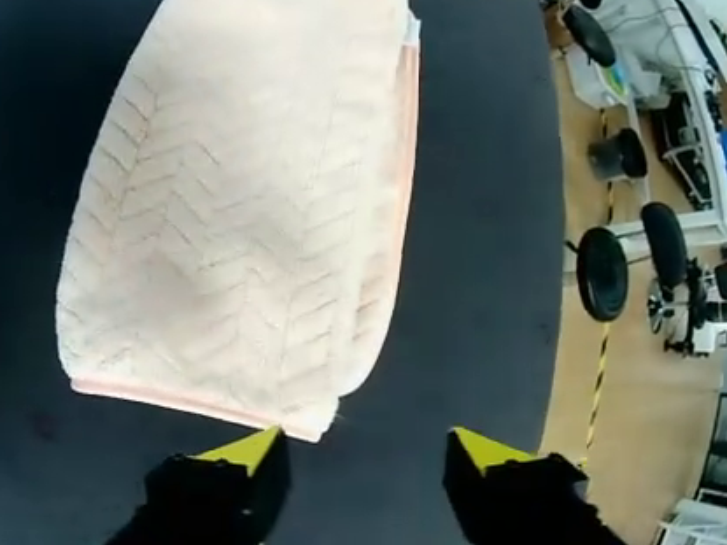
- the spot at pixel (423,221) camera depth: 26.7 cm
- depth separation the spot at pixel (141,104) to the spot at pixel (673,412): 179.9 cm
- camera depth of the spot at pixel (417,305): 26.0 cm
